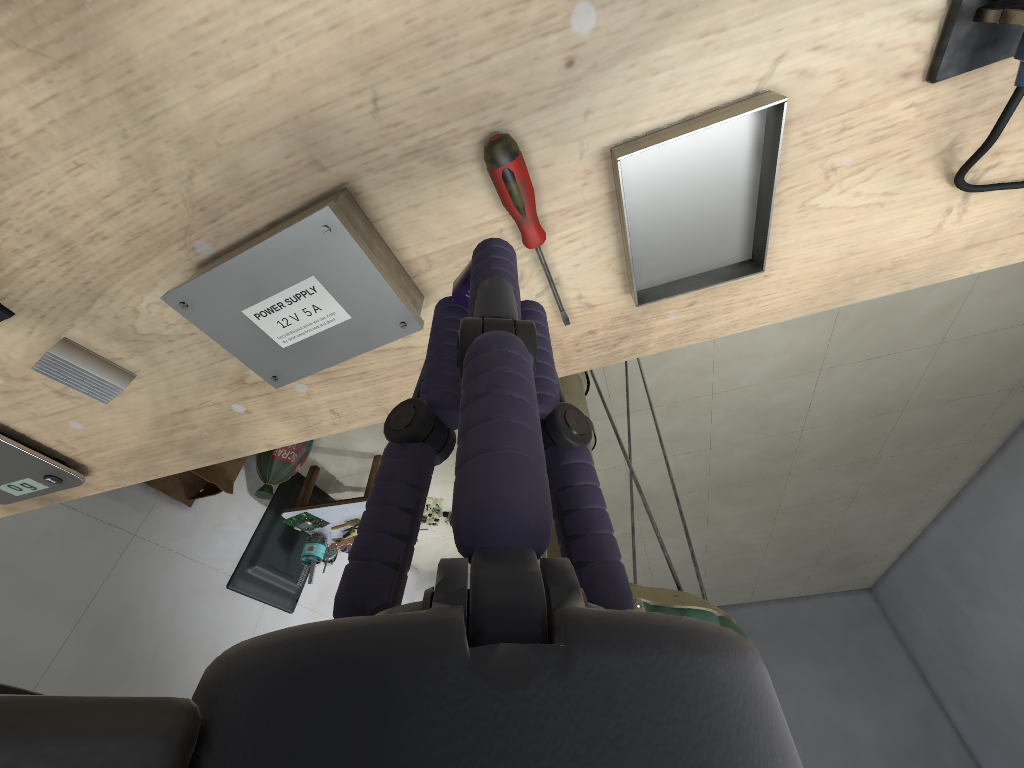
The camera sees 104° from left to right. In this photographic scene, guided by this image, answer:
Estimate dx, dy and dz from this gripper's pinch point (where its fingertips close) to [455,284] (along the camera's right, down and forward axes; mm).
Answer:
(-12, -11, 5)

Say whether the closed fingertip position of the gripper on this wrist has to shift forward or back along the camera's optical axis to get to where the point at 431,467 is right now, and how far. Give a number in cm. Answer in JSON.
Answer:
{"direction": "back", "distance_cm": 2.6}

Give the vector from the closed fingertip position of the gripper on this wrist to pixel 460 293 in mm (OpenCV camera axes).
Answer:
(-10, -7, 0)

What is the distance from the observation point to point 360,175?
278 mm

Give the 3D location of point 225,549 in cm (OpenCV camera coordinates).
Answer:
(-113.1, 65.3, 158.3)

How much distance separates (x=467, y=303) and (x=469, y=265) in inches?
0.48

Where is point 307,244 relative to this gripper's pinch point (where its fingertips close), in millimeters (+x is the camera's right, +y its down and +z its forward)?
(-129, -71, 137)

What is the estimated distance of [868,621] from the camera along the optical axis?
3312 mm

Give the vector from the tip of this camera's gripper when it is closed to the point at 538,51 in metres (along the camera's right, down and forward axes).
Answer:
(0.022, -0.172, 0.104)

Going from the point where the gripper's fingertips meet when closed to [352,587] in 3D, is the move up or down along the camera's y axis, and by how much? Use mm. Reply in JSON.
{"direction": "down", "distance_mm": 63}

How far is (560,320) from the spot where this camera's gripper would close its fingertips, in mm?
249

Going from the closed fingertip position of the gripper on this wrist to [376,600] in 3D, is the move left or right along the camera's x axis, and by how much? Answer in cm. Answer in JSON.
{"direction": "left", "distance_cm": 2.1}

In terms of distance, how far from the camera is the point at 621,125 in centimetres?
26.1

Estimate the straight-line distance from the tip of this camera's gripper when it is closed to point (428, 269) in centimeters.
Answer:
22.2

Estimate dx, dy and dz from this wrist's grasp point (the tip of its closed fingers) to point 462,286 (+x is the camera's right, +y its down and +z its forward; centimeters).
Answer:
(-0.9, -0.9, -0.1)

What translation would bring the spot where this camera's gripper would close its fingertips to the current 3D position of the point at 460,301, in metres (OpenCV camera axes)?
(-0.010, -0.005, 0.003)

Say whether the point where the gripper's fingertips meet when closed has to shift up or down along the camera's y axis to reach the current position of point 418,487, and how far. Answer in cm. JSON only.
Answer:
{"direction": "down", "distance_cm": 4.7}

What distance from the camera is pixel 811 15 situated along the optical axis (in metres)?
0.225
